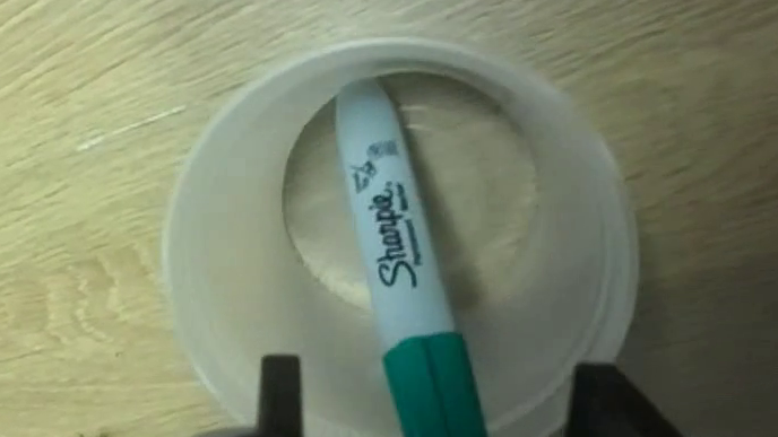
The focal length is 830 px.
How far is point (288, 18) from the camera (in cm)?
25.8
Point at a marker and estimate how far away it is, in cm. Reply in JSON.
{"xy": [422, 342], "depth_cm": 21.5}
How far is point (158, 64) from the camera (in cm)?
27.3
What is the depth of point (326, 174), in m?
0.269
